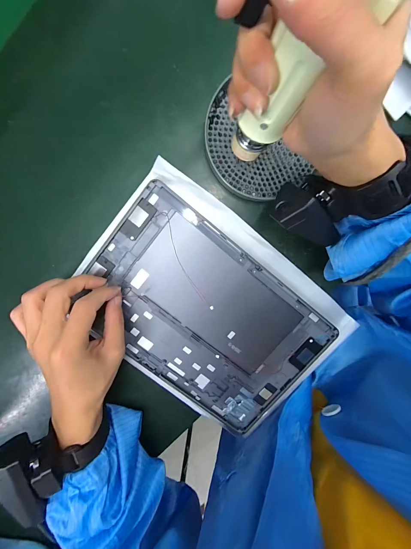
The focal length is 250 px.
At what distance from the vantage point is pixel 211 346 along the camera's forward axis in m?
0.273

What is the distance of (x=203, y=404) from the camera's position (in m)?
0.286

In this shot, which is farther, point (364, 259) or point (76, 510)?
point (76, 510)

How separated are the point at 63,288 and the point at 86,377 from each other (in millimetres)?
77

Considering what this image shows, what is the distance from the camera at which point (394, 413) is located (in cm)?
20.6

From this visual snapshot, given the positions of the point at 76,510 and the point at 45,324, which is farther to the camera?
the point at 76,510

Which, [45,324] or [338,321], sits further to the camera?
[338,321]

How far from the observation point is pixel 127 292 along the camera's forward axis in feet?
0.853

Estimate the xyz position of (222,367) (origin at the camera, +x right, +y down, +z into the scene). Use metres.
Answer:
(0.019, 0.106, 0.279)

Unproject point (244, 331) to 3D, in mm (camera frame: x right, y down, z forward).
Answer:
(44, 64, 275)

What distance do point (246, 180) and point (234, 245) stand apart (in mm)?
64

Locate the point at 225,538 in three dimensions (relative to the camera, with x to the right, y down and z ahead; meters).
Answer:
(0.017, 0.220, 0.205)

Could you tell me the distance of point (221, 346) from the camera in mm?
274

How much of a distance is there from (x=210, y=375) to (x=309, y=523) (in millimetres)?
140

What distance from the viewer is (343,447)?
211mm

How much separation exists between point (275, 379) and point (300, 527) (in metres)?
0.123

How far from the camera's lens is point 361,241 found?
0.195 meters

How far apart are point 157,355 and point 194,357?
42mm

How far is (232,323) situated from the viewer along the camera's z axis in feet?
0.896

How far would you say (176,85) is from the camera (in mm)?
231

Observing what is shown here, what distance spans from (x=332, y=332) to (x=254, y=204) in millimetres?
163
